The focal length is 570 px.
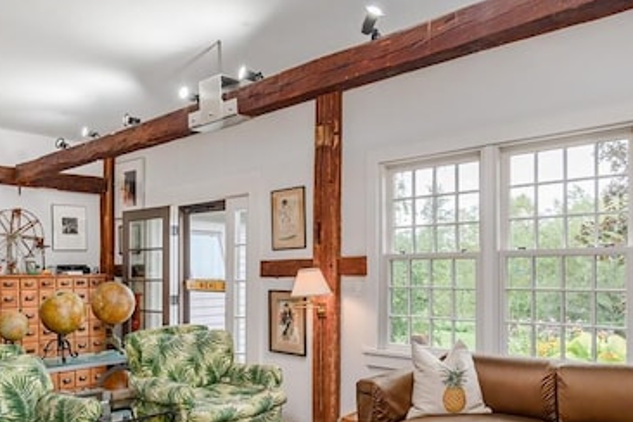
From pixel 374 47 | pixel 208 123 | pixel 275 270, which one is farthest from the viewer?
pixel 275 270

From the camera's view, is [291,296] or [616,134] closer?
[616,134]

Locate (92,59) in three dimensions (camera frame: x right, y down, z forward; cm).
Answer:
(-167, -112, 419)

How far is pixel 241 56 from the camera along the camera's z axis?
4.26m

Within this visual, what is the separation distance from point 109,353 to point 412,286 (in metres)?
2.33

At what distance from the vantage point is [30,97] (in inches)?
197

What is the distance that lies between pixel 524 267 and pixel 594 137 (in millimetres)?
865

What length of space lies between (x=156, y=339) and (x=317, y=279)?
1.29 metres

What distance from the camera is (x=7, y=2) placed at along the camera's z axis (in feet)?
10.7

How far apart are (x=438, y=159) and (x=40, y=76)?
3171 millimetres

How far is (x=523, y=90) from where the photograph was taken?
12.8 ft

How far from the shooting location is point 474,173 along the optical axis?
13.6 ft

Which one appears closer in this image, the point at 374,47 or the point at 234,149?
the point at 374,47

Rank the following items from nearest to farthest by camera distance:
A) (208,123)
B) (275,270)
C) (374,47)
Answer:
1. (374,47)
2. (208,123)
3. (275,270)

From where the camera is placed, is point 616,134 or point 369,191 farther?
point 369,191

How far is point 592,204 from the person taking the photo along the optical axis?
12.2ft

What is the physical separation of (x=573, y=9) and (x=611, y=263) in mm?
1597

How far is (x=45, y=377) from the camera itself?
3232 millimetres

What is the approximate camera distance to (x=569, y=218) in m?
3.78

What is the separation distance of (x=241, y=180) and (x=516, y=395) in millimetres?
2998

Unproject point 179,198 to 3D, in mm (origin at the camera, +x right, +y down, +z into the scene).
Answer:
(-1456, -134, 5913)

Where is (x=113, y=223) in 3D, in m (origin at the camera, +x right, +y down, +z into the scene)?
(-2.49, 0.15, 6.74)

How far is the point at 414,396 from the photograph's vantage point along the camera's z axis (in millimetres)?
3431
